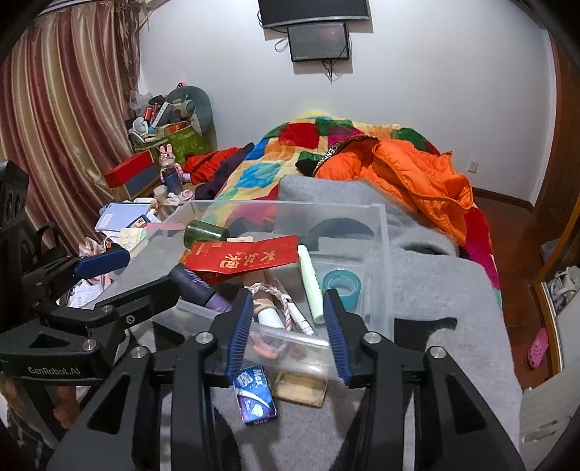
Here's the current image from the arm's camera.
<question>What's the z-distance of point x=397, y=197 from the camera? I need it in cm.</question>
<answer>Maybe 39.1 centimeters.</answer>
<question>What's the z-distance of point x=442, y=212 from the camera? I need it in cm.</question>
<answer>Maybe 33.8 centimeters.</answer>
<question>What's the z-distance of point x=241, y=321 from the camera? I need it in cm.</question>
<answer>Maybe 9.2 centimeters.</answer>
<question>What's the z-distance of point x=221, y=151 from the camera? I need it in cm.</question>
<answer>Maybe 117.7 centimeters.</answer>
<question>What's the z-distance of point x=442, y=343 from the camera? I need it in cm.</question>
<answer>Maybe 15.1 centimeters.</answer>
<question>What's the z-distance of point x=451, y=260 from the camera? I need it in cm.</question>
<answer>Maybe 22.7 centimeters.</answer>
